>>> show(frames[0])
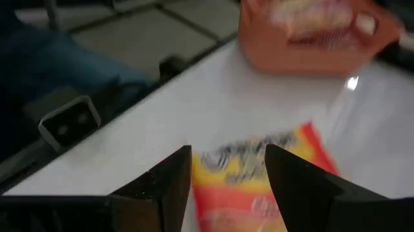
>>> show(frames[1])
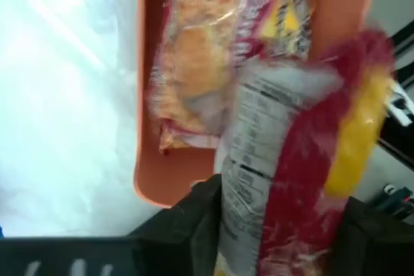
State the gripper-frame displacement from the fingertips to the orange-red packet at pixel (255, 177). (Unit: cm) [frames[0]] To bring the fingertips to the orange-red packet at pixel (255, 177), the gripper must move 2.7 cm to the right, 4.6 cm down and 4.0 cm forward.
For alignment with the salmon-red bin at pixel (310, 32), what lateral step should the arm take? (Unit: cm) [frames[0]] The off-center distance of the salmon-red bin at pixel (310, 32) from the gripper centerline is 12.0 cm to the right.
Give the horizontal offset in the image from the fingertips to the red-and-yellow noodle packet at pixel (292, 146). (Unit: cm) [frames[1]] The TCP must translate sideways to align with the red-and-yellow noodle packet at pixel (292, 146), by 0.4 cm to the right.
